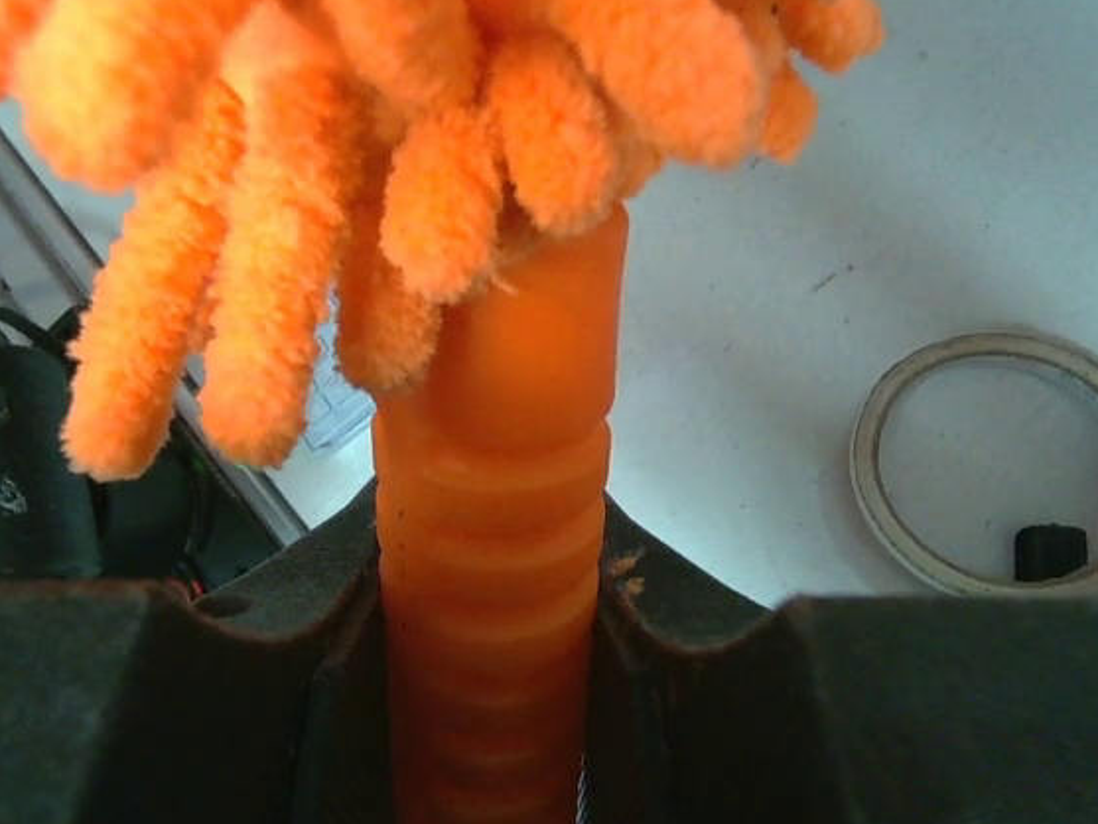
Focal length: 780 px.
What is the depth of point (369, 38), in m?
0.054
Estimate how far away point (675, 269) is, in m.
0.304
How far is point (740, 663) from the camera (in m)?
0.041
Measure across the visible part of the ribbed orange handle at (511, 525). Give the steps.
Actual size ≈ 2.4 cm
Edge pixels: (378, 515), (602, 533)
Size in pixels = sqrt((602 - 378)^2 + (533 - 515)^2) = 225 px
